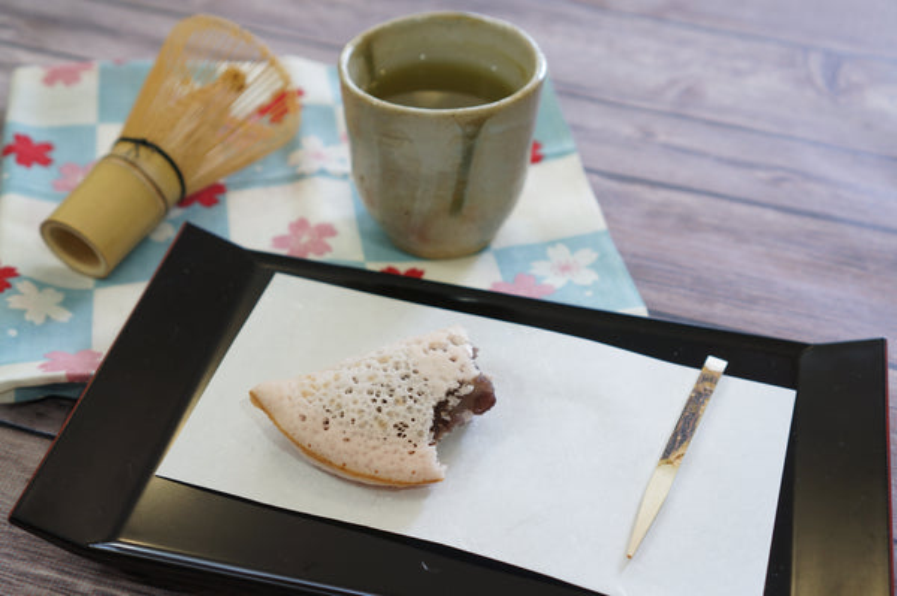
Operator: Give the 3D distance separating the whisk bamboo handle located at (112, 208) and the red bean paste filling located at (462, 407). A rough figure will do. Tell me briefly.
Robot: They're about 159 mm apart.
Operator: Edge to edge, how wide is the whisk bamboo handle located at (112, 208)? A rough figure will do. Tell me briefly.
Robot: Maybe 31 mm.
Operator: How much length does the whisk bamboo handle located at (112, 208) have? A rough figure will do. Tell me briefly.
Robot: 54 mm or so.
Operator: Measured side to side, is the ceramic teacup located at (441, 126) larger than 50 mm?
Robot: Yes
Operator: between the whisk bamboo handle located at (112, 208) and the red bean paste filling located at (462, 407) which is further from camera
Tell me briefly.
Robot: It would be the whisk bamboo handle.
